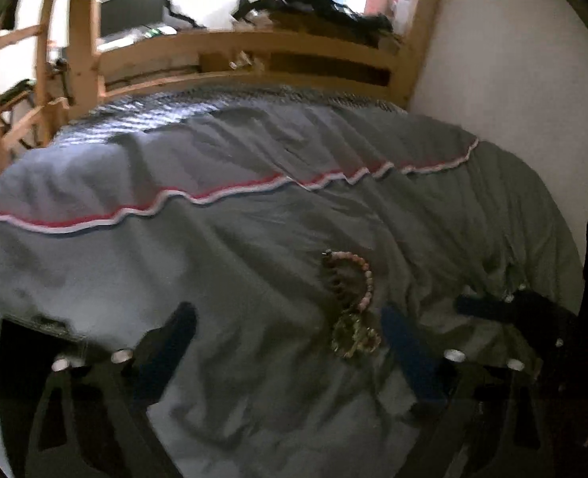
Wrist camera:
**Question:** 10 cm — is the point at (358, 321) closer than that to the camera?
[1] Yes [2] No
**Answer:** 2

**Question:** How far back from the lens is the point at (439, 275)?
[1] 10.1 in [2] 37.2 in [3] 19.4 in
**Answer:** 1

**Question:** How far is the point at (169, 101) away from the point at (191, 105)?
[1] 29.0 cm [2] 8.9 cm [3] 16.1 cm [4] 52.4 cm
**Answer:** 2

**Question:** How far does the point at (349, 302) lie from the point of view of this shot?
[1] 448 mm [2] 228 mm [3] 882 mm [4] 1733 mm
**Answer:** 2

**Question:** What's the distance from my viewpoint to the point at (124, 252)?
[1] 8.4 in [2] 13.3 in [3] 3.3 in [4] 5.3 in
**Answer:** 1

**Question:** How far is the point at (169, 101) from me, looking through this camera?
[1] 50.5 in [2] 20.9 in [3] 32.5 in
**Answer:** 2

